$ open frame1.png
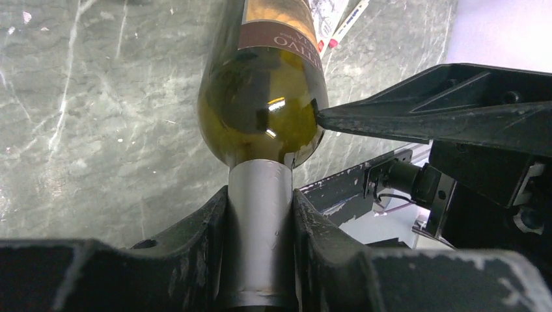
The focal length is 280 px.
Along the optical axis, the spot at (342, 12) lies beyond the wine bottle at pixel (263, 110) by 260 mm.
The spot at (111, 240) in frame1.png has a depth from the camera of 262 mm.
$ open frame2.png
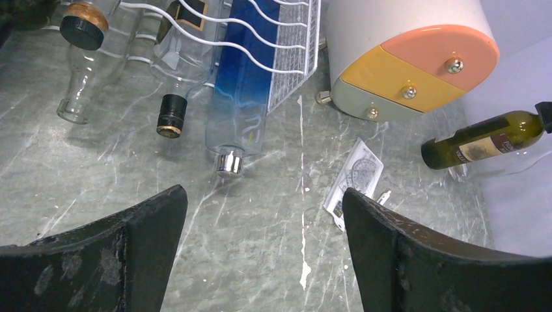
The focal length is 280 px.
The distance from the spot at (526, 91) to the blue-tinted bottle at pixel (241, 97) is 816 mm.
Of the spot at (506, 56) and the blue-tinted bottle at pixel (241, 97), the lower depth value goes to the blue-tinted bottle at pixel (241, 97).
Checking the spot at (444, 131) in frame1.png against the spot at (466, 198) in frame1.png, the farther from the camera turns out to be the spot at (466, 198) in frame1.png.
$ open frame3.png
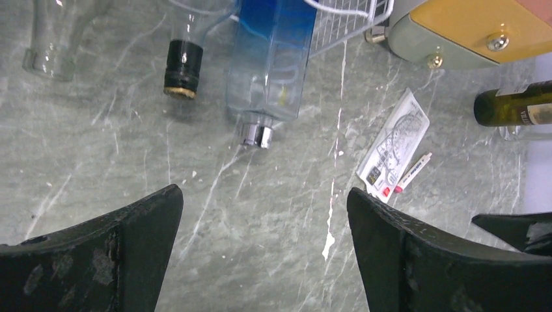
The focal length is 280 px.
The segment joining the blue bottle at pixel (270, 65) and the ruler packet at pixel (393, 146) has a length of 269 mm.
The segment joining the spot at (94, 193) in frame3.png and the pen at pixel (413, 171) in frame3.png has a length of 449 mm.
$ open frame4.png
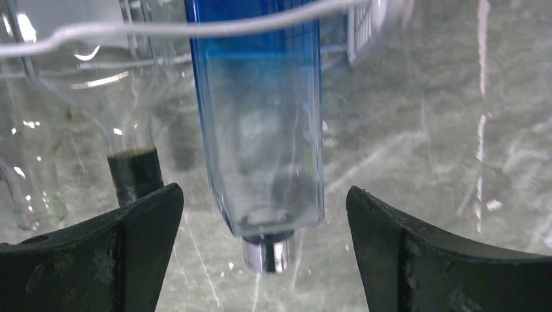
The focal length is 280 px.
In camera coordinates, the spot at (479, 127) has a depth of 182 mm.
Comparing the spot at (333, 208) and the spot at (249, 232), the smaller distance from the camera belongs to the spot at (249, 232).
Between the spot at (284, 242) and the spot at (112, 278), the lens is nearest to the spot at (112, 278).
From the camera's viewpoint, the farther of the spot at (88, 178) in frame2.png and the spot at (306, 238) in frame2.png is the spot at (306, 238) in frame2.png.
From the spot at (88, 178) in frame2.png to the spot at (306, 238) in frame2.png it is 305 mm.
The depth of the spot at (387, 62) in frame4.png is 182 mm.
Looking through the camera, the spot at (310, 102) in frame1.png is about 135 mm away.
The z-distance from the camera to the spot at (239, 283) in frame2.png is 367 mm.
